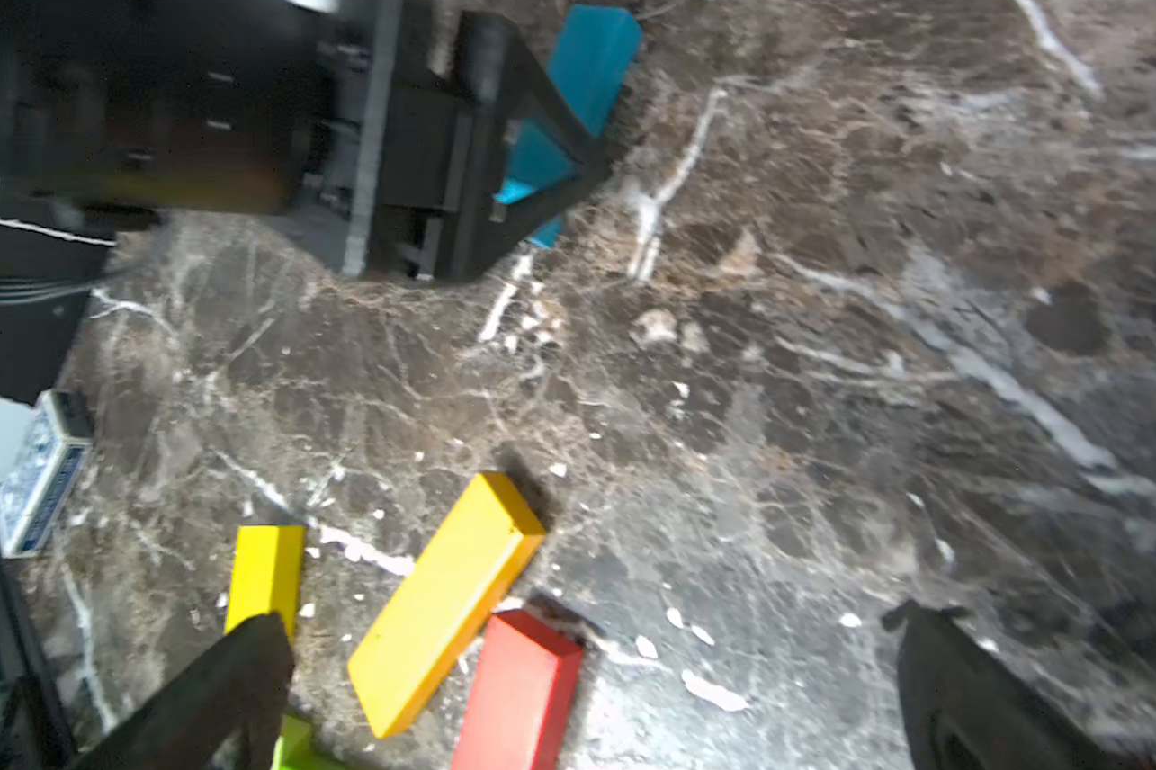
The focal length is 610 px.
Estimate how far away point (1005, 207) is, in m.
0.16
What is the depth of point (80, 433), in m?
0.42
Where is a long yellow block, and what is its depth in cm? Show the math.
Position in the image: (447, 604)
Edges: (366, 715), (520, 493)
Apparent size = √((520 - 366)² + (715 - 493)²) = 270 px
True size ≈ 9.4 cm
Depth = focal length · true size / apparent size = 610 · 9.4 / 270 = 21.2 cm
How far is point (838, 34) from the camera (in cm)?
19.8
